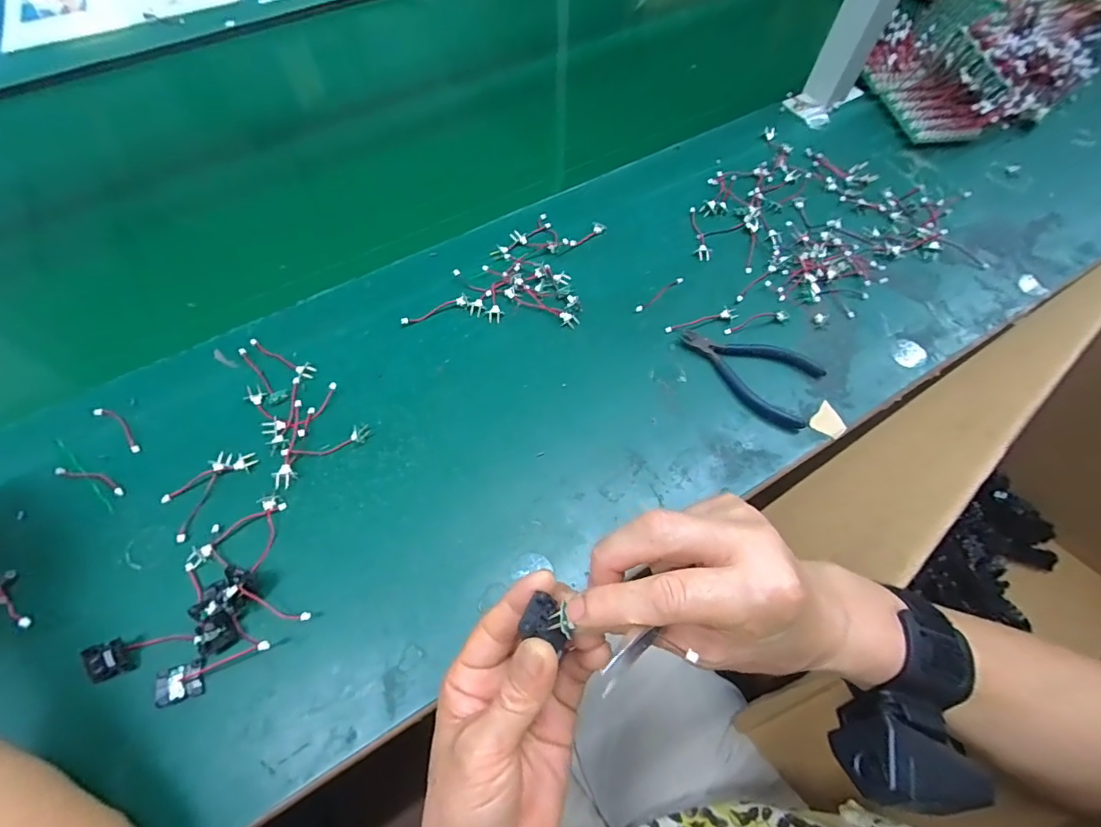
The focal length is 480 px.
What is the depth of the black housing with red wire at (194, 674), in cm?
29.9
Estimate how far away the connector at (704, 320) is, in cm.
42.0
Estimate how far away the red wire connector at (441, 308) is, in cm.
42.1
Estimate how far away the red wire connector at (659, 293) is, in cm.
43.4
